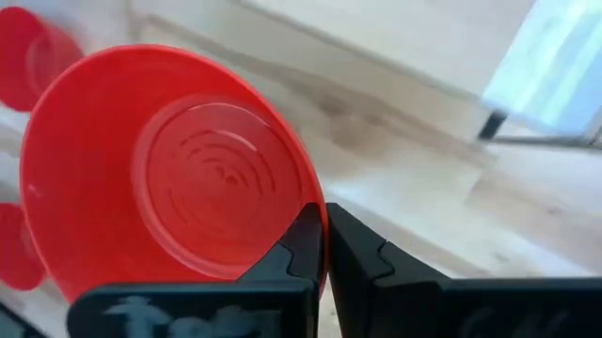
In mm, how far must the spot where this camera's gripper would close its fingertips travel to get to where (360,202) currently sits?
207

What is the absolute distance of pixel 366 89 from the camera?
0.295m

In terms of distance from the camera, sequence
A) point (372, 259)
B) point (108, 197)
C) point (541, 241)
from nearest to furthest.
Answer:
point (372, 259)
point (108, 197)
point (541, 241)

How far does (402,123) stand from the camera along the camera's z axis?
290 mm

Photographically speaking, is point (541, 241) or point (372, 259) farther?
point (541, 241)

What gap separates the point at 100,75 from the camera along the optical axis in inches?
4.39

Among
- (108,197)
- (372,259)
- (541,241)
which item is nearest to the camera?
(372,259)

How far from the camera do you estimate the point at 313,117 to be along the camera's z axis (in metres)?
0.313

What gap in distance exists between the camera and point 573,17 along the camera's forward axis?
129 millimetres

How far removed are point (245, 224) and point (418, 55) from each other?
0.760 ft

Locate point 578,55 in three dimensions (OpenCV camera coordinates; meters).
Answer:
(0.119, -0.049, 0.130)

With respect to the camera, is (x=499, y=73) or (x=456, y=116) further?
(x=456, y=116)

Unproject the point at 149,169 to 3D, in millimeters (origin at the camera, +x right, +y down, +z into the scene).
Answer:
(-70, 0, 141)

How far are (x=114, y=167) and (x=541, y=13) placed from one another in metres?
0.200

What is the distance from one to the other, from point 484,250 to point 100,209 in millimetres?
306

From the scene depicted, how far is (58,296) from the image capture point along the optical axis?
447 millimetres

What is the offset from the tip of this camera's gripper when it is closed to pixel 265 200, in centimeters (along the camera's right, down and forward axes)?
(-2.5, -0.5, 2.4)

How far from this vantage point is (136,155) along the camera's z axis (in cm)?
13.8

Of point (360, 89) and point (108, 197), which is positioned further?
point (360, 89)

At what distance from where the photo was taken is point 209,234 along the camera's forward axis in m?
0.144

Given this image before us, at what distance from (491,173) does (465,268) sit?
0.093 metres

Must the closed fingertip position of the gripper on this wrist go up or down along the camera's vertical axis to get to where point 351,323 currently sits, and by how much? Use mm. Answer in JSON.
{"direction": "down", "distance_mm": 20}

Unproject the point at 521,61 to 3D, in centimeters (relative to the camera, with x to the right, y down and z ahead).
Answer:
(9.9, -4.8, 13.6)

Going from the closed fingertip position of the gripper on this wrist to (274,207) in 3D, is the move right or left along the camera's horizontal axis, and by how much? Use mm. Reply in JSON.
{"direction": "left", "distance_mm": 22}

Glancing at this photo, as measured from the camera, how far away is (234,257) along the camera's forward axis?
0.464 ft

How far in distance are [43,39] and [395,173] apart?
18.54 inches
